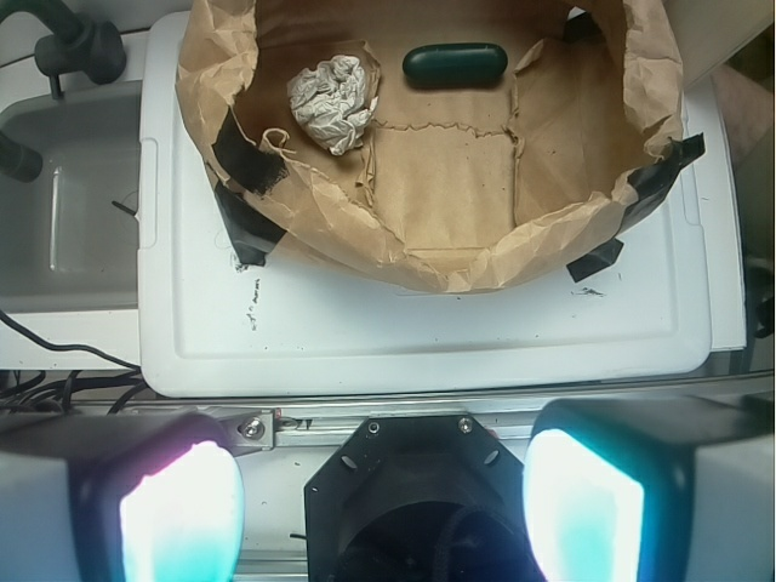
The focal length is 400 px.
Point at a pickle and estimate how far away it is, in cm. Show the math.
Location: (454, 64)
Edge pixels: (403, 68), (507, 64)
Apparent span = sqrt((507 - 403)^2 + (68 - 64)^2) = 104 px
Real span ≈ 7.4 cm
Depth = focal length * real span / apparent span = 400 * 7.4 / 104 = 28.5 cm
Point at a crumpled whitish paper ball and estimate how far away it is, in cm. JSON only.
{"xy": [331, 101], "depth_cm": 25.6}
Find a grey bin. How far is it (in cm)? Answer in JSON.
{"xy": [60, 206], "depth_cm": 37.3}
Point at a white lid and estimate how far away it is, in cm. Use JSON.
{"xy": [423, 326], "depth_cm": 28.2}
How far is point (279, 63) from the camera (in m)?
0.291
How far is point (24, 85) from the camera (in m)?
0.321
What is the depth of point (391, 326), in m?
0.282
